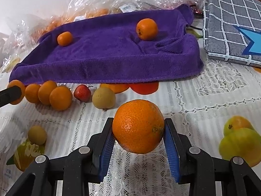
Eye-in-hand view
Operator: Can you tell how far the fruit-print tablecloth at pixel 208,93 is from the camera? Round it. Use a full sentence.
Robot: From the lens, the fruit-print tablecloth at pixel 208,93 is about 17 centimetres away.
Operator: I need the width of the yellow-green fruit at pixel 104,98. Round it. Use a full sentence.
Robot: The true width of the yellow-green fruit at pixel 104,98 is 3 centimetres.
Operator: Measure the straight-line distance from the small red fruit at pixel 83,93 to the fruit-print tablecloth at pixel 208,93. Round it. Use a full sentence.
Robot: The actual distance between the small red fruit at pixel 83,93 and the fruit-print tablecloth at pixel 208,93 is close to 16 centimetres.
